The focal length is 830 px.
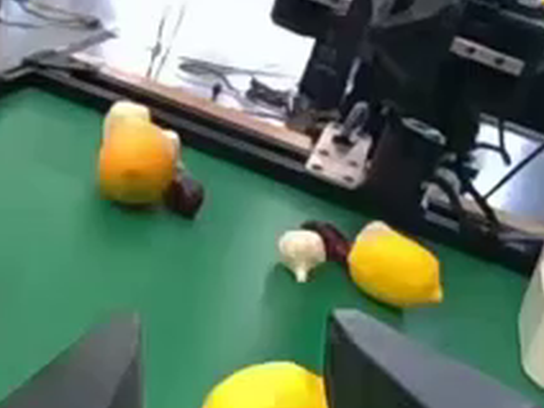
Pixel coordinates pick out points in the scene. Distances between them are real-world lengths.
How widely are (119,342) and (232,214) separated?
578 millimetres

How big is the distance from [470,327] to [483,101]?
16.2cm

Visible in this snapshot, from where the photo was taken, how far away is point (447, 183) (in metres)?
0.783

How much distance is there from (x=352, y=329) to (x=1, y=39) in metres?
3.905

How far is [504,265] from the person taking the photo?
0.765m

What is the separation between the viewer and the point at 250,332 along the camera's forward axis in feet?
1.690

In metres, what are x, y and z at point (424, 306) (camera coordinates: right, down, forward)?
(0.109, 0.076, 0.632)

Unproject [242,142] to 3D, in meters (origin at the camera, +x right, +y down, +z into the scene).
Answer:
(-0.031, -0.058, 0.799)

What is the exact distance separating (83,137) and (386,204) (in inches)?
10.92

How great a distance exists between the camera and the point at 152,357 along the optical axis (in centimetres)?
45.4

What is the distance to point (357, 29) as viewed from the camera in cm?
60.7

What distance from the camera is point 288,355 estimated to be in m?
0.505

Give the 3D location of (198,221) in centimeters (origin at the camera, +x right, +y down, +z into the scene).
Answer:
(-5.8, 1.4, 63.8)

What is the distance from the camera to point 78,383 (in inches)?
3.16

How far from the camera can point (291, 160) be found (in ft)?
2.647

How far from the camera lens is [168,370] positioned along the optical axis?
44.9cm
